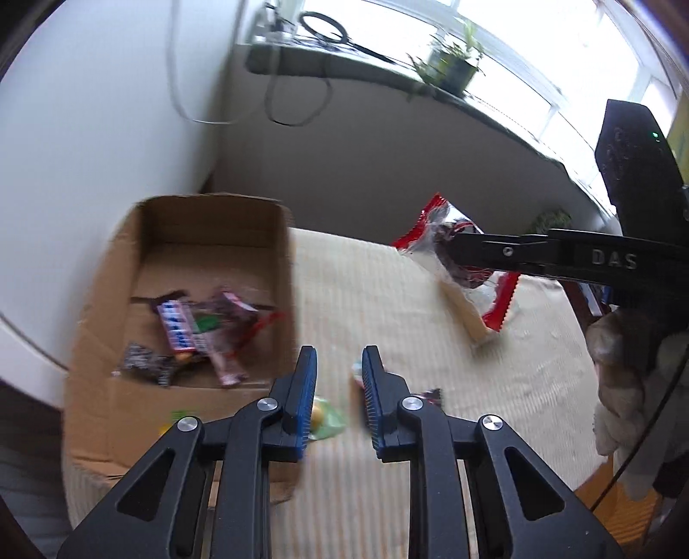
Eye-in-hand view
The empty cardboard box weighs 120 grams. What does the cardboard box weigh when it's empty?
The empty cardboard box weighs 120 grams.
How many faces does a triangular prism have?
A triangular prism has five faces.
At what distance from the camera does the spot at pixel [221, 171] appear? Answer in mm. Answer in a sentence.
From where the picture was taken, the spot at pixel [221, 171] is about 658mm away.
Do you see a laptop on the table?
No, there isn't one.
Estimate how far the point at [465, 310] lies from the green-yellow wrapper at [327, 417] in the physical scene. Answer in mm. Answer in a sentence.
A string stretched from the green-yellow wrapper at [327, 417] to the point at [465, 310] would measure 207mm.
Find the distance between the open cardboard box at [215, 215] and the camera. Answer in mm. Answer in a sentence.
Looking through the camera, the open cardboard box at [215, 215] is about 259mm away.
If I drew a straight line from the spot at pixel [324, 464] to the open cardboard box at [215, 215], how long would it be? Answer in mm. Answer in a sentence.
In the real scene, the spot at pixel [324, 464] and the open cardboard box at [215, 215] are separated by 266mm, point to point.
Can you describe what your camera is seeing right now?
I see a cloth-covered table by a window with an open cardboard box of wrapped snacks, more packets on the cloth, and another gripper holding up a clear and red package.
